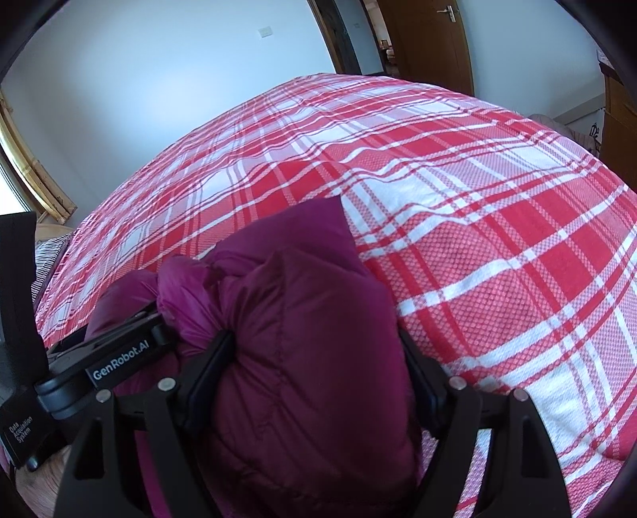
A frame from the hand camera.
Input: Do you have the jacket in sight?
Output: yes
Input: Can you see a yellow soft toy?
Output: no
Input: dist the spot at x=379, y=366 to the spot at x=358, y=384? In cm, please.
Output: 1.0 cm
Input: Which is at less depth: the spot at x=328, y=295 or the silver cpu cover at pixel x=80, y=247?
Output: I don't see the silver cpu cover anywhere in the frame.
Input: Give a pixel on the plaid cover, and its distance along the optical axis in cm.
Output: x=477, y=238, 10.9 cm
